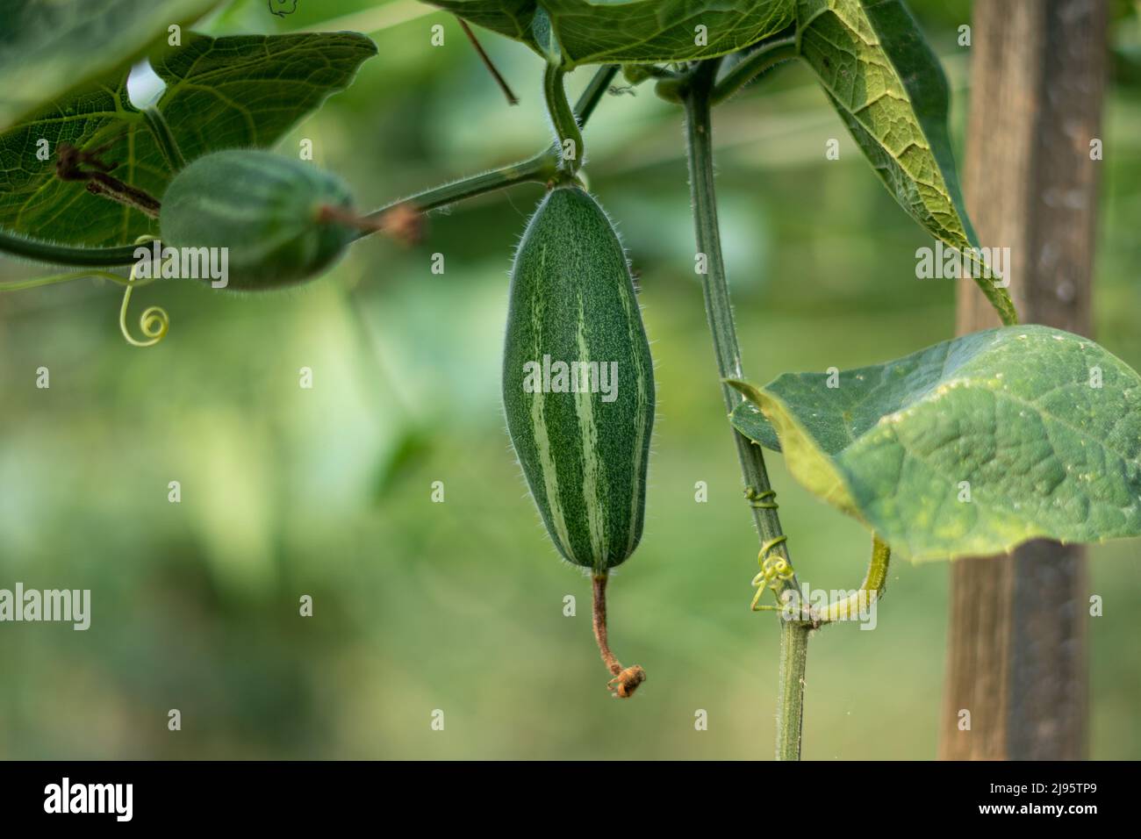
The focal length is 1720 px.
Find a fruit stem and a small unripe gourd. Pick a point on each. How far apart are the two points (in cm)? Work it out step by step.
Fruit stem: pixel (604, 648), depth ≈ 32.6 cm
Small unripe gourd: pixel (578, 391), depth ≈ 31.5 cm
Difference across the image ≈ 4.9 cm
Depth difference = 32.6 - 31.5 = 1.1 cm
Straight-line distance = √(difference across the image² + depth difference²) = √(4.9² + 1.1²) = 5.0 cm
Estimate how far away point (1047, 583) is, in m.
0.43
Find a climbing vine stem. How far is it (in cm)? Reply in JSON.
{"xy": [730, 396], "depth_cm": 32.4}
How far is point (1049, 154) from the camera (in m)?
0.43
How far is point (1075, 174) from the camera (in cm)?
43.6
